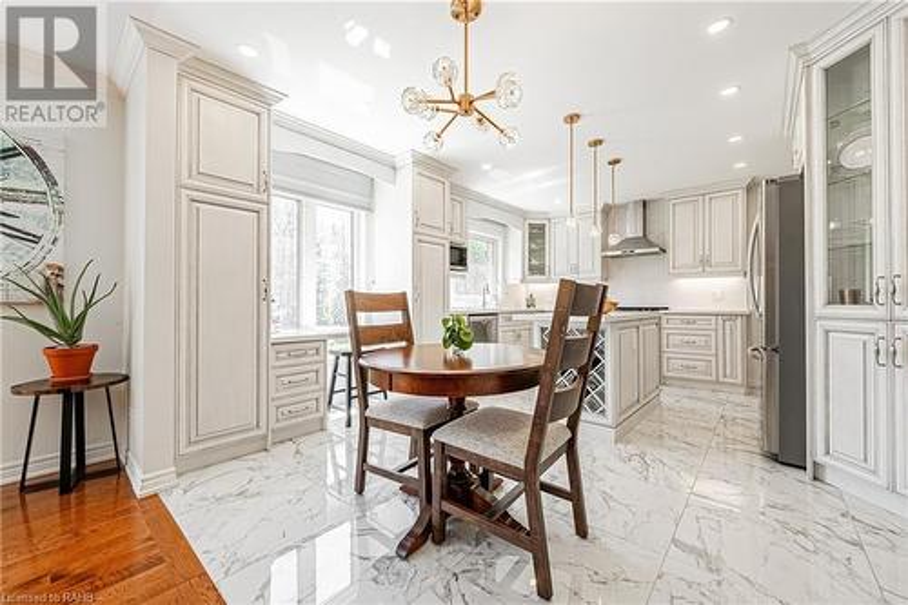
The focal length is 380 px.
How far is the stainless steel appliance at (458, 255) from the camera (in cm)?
479.3
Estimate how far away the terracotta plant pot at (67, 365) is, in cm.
209.2
